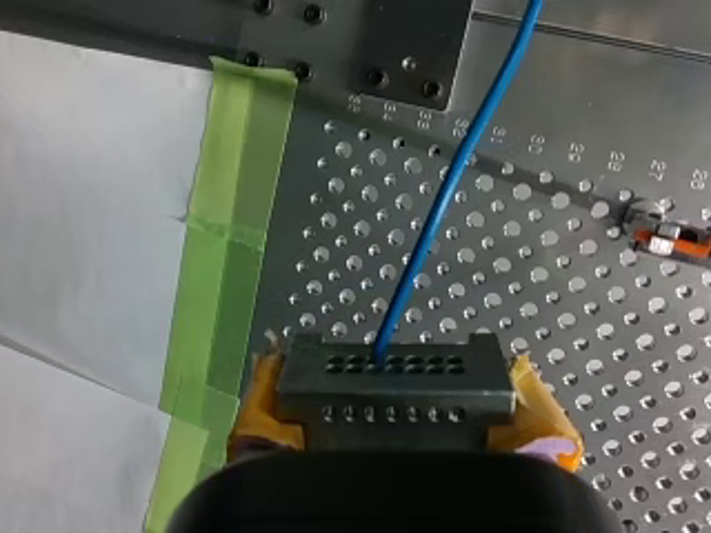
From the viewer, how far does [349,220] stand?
374mm

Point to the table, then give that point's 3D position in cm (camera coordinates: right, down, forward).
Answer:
(534,334), at (9.6, 3.6, 35.4)

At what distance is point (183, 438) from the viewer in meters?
0.42

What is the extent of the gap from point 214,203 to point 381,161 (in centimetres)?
10.3

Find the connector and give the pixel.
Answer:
[389,371]

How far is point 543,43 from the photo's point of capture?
1.100 feet

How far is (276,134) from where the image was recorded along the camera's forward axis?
0.38m

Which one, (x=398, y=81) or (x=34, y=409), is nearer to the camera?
(x=398, y=81)

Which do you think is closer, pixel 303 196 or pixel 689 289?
pixel 689 289

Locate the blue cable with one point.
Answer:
(445, 200)

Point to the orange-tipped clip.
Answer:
[705,245]

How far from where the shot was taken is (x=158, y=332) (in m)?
0.42

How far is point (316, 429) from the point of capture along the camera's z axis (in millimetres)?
115

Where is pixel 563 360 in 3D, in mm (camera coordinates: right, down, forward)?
(111, 50, 352)

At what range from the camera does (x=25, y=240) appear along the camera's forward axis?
17.40 inches

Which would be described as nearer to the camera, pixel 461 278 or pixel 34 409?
pixel 461 278

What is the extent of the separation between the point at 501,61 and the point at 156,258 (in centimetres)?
23.0

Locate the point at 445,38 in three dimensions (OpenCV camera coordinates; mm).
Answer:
(46, -116, 345)

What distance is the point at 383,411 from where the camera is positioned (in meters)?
0.11

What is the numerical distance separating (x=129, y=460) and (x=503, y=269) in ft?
0.89

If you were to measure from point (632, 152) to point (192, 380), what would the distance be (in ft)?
0.93
